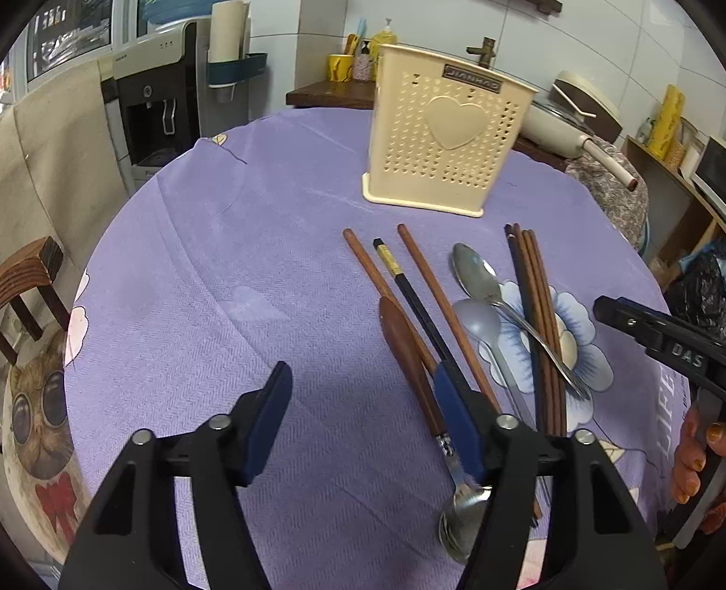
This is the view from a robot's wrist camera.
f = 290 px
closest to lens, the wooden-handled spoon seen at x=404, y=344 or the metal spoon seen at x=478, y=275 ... The wooden-handled spoon
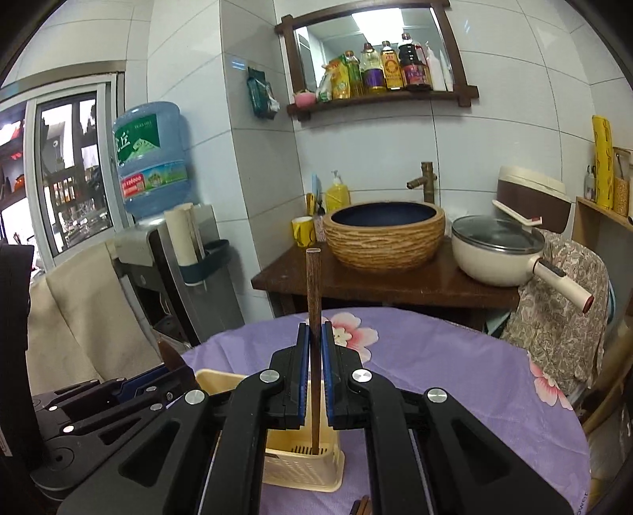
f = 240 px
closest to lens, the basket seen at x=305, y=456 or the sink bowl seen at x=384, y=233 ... The basket
